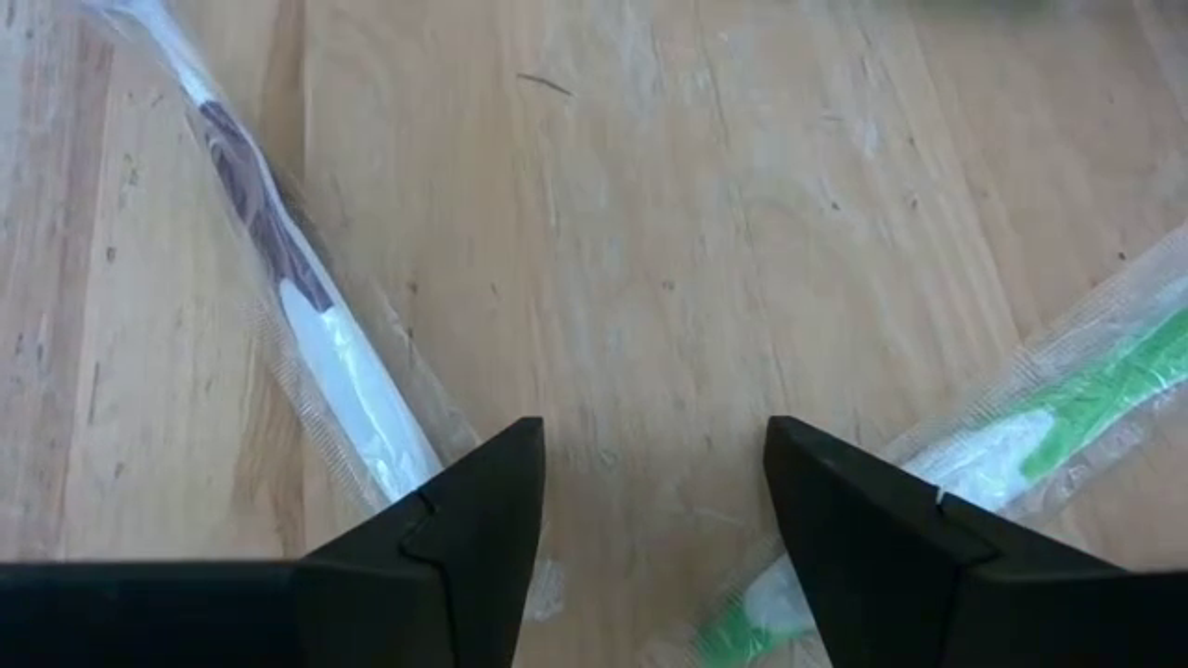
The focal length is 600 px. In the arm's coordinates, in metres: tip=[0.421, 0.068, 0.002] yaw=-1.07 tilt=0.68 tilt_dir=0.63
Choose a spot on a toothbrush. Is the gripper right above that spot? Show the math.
Toothbrush: at (992, 461)
Going straight down, the gripper lands at: (654, 440)
Offset right in the picture ≈ 0.060 m
Offset up in the picture ≈ -0.004 m
Picture right, in the arm's axes = (cos(yaw), sin(yaw)) = (cos(-1.07), sin(-1.07)) = (0.480, -0.877)
Picture up, in the arm's axes = (-sin(yaw), cos(yaw)) = (0.877, 0.480)
Move = offset right × picture right + offset up × picture up = 0.060 × (0.480, -0.877) + (-0.004) × (0.877, 0.480) = (0.025, -0.055) m
Goal = tip + move = (0.421, 0.068) + (0.025, -0.055) = (0.446, 0.013) m
Length of the move = √(0.025² + (-0.055)²) = 0.060 m
Lined up (within 0.02 m)? 0.060 ≥ 0.02, so no
